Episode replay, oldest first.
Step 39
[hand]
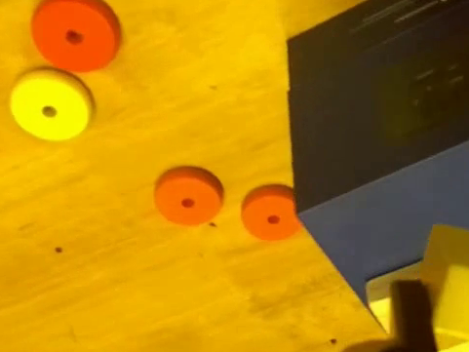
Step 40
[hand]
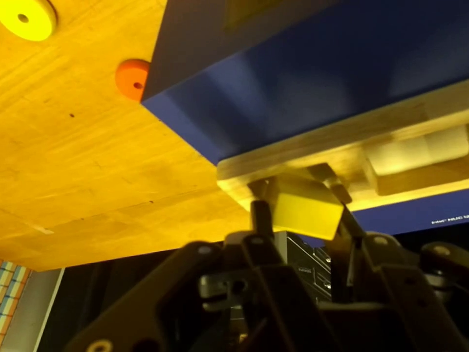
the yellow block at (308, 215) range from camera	6 inches.
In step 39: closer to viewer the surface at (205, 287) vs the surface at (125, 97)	The surface at (125, 97).
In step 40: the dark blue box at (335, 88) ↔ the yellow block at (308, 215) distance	2 inches.
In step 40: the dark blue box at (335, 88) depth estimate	5 inches.
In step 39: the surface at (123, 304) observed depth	19 inches.
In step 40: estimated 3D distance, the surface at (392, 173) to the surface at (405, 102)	2 inches.
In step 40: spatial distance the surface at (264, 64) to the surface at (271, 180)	2 inches.
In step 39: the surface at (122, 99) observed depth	15 inches.
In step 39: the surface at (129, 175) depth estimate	16 inches.
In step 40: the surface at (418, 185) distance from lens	6 inches.
